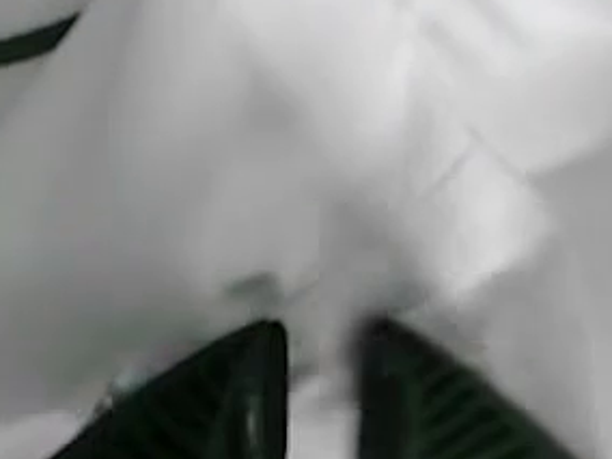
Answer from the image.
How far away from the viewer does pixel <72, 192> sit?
It's about 139 millimetres away.
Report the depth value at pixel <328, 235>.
Around 140 millimetres.
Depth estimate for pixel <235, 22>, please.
Depth: 134 millimetres.
